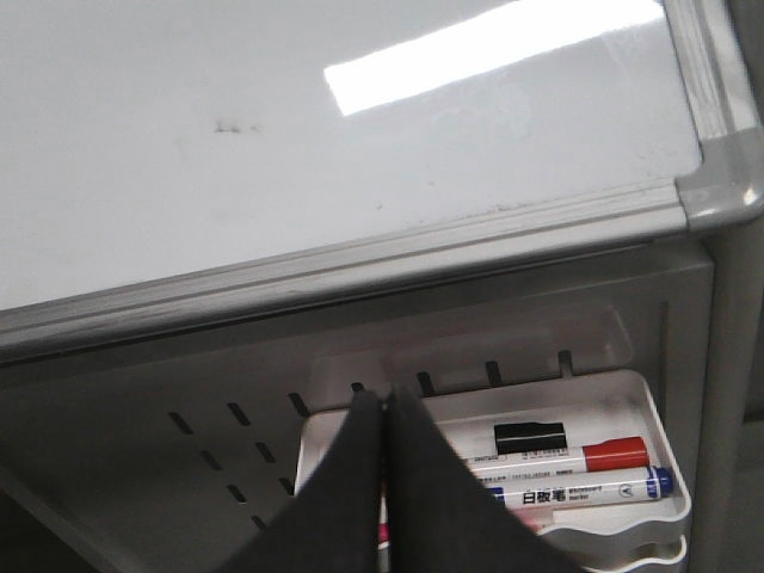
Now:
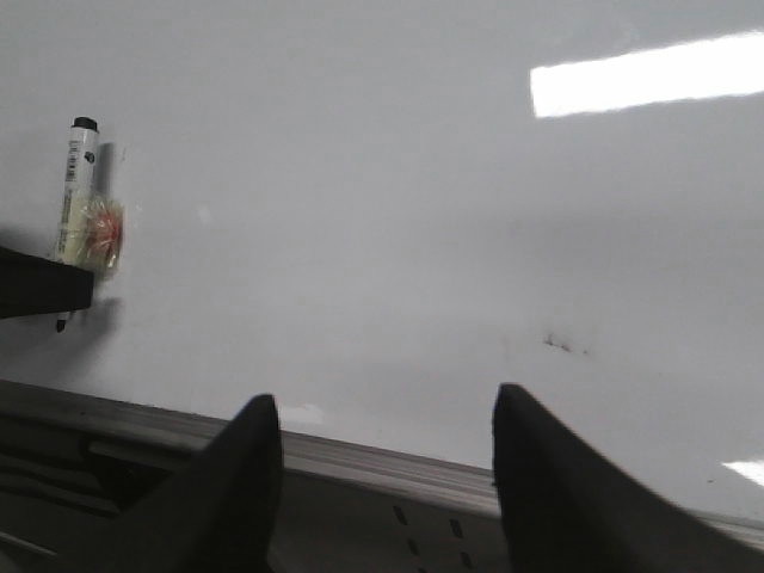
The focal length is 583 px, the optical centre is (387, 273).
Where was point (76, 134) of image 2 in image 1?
out of view
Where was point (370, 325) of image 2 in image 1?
[39, 171]
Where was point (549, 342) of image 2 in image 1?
[220, 129]
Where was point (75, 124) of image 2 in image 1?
out of view
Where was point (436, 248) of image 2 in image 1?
[92, 71]
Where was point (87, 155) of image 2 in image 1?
out of view
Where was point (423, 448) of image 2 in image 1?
[117, 277]
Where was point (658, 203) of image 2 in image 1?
out of view
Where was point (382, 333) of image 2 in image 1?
[53, 175]
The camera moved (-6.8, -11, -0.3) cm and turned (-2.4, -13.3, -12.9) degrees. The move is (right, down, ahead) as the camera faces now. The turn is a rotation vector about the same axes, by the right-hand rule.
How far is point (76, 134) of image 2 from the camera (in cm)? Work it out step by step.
Same point in image 1: out of view, so can't triangulate
Estimated depth ≈ 36.4 cm
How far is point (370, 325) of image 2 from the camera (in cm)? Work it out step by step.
Same point in image 1: (39, 171)
Lens distortion: small
Corrected for the turn = (39, 171) rotated by (2.4, 13.3, 12.9) degrees = (230, 102)
Shift in y = 102 - 325 = -223 px
Pixels from centre = 102 - 273 = -171 px
Depth = (focal length × move down - pixels from centre × move ahead) / shift = (583 × (-11) - (-171) × (-0.3)) / (-223) = (-6413 - 51.3) / (-223) = -6464.3 / (-223) = 29.0 cm
